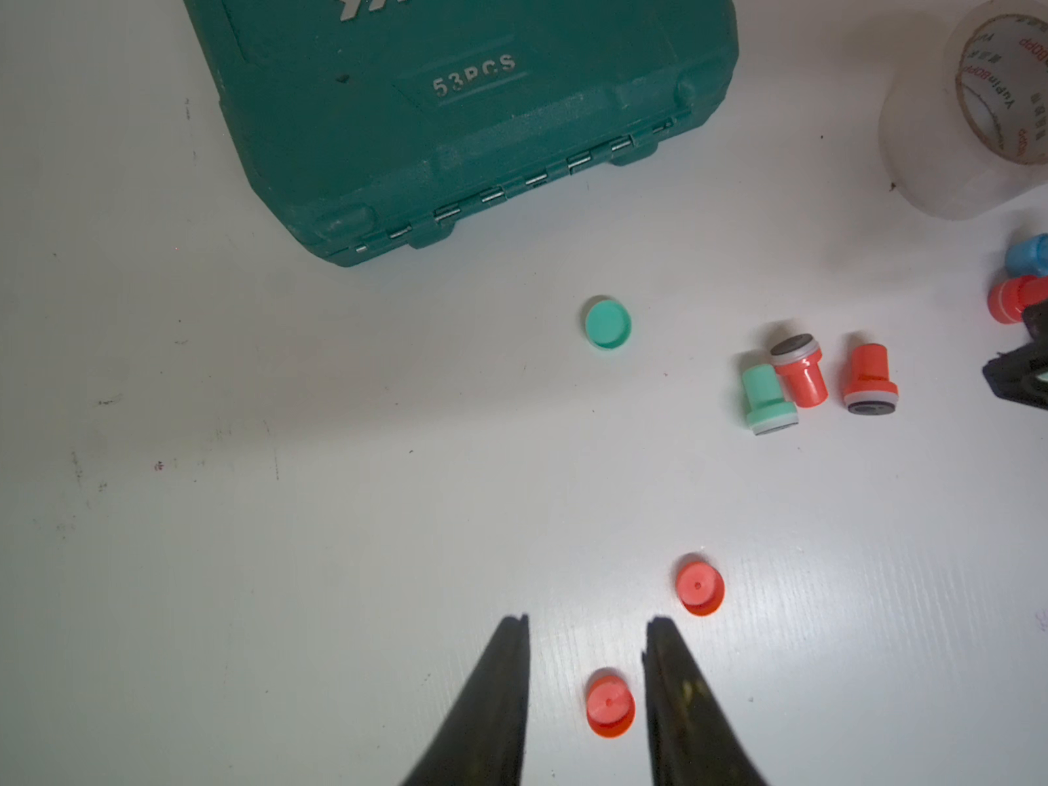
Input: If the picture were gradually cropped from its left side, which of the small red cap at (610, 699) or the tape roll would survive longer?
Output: the tape roll
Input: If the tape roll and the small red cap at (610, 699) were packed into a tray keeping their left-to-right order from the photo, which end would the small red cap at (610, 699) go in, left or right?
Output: left
